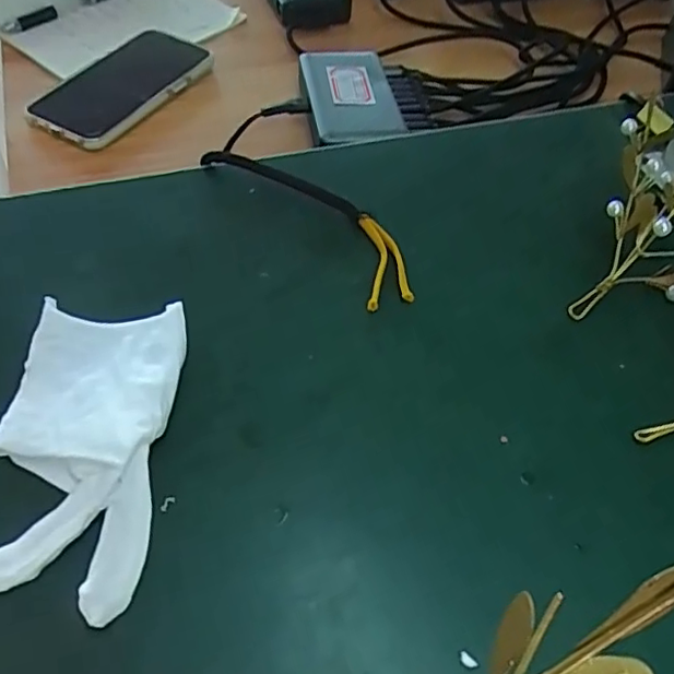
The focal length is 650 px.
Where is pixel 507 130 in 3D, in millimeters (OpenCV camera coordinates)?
(135, -164, 510)

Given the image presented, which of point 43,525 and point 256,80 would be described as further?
point 256,80

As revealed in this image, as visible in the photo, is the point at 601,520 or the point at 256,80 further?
the point at 256,80

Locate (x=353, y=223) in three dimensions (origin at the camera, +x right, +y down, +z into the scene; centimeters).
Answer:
(1.1, -7.5, 42.9)

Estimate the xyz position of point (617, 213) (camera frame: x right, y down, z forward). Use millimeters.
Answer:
(180, -79, 414)

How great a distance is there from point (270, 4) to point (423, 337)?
0.523 metres

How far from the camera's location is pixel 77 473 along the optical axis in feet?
0.998

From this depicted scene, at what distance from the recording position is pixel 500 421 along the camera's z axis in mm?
353

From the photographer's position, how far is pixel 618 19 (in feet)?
2.285

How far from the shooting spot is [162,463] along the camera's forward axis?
31.6 centimetres

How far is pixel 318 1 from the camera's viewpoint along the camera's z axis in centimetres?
65.2

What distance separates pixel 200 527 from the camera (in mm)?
313

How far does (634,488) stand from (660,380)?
74 millimetres

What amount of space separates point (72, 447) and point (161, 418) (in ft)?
0.139

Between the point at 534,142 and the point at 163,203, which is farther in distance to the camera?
the point at 534,142

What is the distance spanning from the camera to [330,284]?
0.399 m

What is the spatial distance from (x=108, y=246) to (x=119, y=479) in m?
0.172

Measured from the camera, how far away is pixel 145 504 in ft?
1.001

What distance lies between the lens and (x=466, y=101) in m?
0.559

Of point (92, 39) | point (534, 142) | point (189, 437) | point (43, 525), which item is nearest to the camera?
point (43, 525)

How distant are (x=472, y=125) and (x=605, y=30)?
312 mm

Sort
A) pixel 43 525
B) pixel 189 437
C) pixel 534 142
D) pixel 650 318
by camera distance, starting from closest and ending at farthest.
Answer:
pixel 43 525
pixel 189 437
pixel 650 318
pixel 534 142

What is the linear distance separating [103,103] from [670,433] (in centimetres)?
49.1
